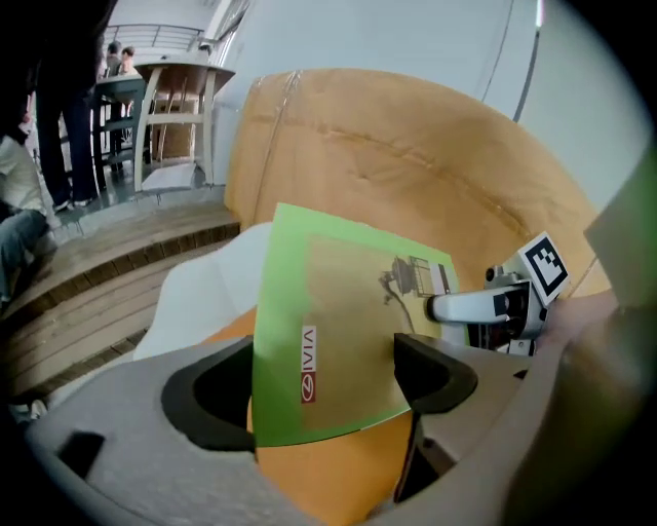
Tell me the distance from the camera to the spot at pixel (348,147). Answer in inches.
About 17.1 inches
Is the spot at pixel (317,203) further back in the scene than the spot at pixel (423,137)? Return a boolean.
True
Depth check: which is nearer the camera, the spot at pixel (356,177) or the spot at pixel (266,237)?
The spot at pixel (266,237)
